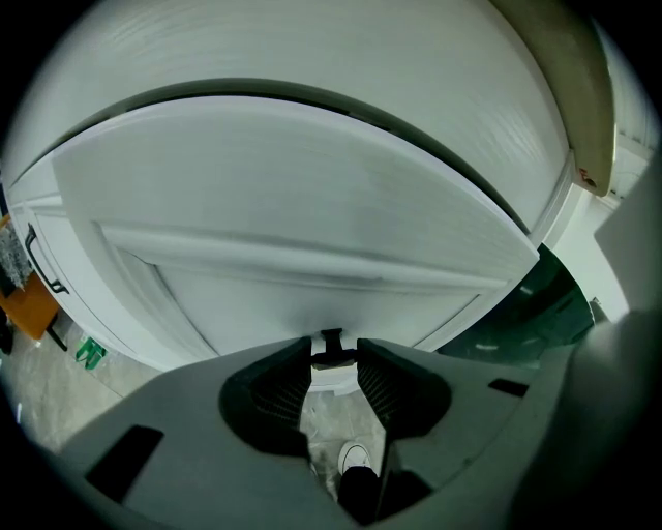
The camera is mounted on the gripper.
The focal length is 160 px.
Of the two, pixel [340, 186] and pixel [337, 363], the one nearest the camera is pixel [340, 186].
Pixel [337, 364] sits 0.10 m from the camera.
The 3D distance between pixel [337, 364] and pixel [340, 186] comes to 0.11 m.
